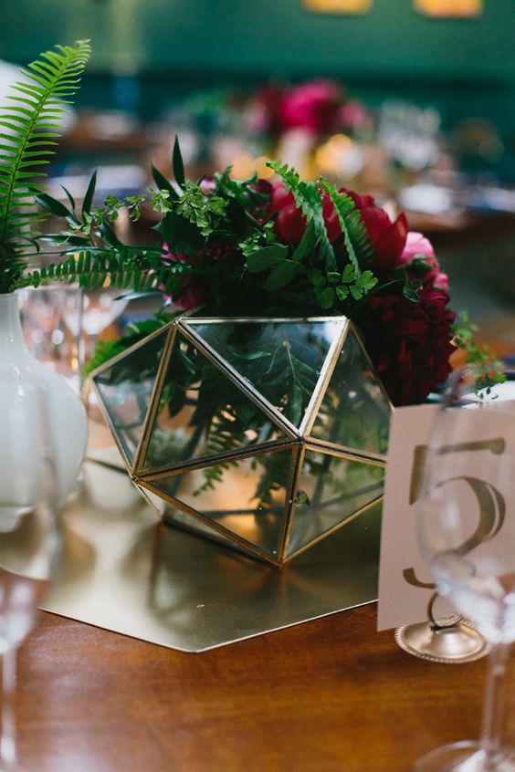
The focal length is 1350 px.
Q1. How far off is the geometric glass terrarium at x=250, y=428 from whoever took this picture?
A1. 869 mm

Q2. Find out if the brass terrarium frame is farther than 400 mm from the camera
A2. yep

Q3. please estimate depth for the round metal card stand
A3. 810 mm

Q4. How far back from the lens is the spot at pixel x=503, y=632?
A4. 696 mm

Q5. the depth at the spot at pixel x=400, y=551?
A5. 801 mm

